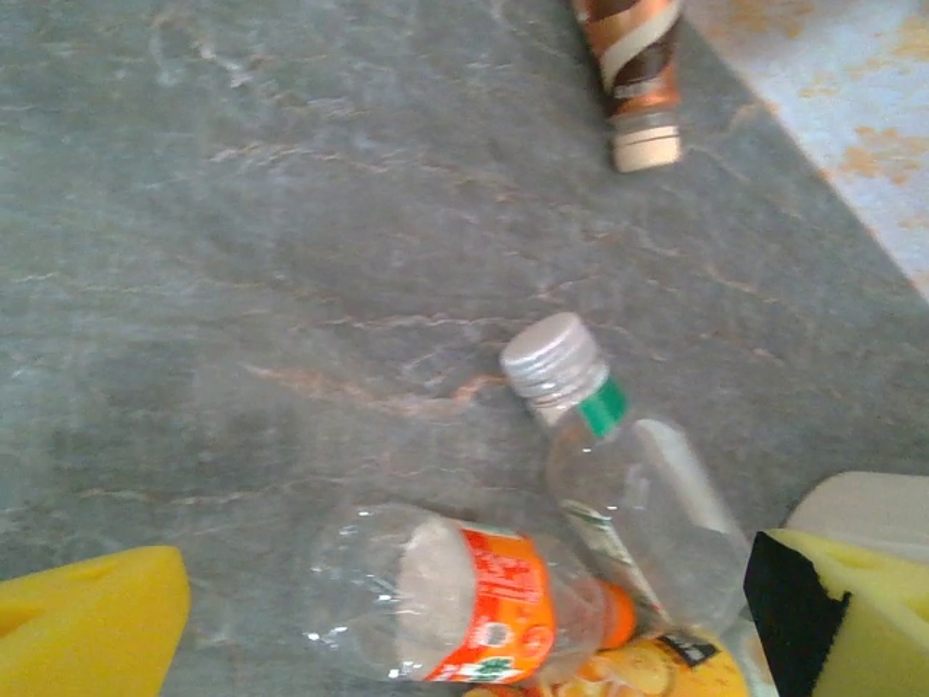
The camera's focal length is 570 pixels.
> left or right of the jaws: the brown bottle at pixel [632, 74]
right
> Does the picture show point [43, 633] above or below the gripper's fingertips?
below
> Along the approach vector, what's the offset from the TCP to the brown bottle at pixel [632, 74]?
about 0.249 meters
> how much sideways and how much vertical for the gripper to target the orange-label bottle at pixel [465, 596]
0.000 meters to the right, 0.093 meters down
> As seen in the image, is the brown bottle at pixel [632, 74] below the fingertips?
no
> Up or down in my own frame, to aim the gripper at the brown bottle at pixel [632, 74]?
up
